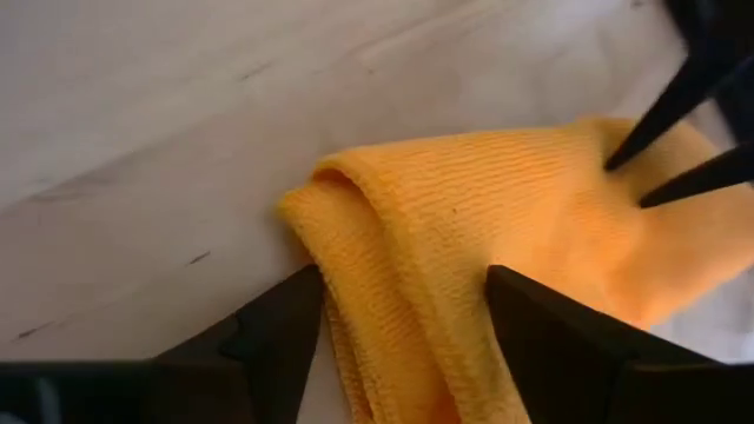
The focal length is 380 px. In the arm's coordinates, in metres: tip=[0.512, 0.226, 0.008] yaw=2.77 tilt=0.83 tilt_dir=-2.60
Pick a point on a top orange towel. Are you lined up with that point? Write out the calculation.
Top orange towel: pixel (415, 211)
Going straight down, the gripper lands at: (410, 279)
Error right in the picture: about -0.008 m
Error up in the picture: about 0.016 m
Picture right, in the arm's axes = (cos(yaw), sin(yaw)) = (cos(2.77), sin(2.77)) = (-0.932, 0.363)
Picture up, in the arm's axes = (-sin(yaw), cos(yaw)) = (-0.363, -0.932)
Move = error right * picture right + error up * picture up = -0.008 * (-0.932, 0.363) + 0.016 * (-0.363, -0.932) = (0.002, -0.018) m
Goal = tip + move = (0.512, 0.226) + (0.002, -0.018) = (0.514, 0.208) m
Distance to move = sqrt(0.002^2 + (-0.018)^2) = 0.018 m
Lined up (within 0.02 m)? 0.018 < 0.02, so yes
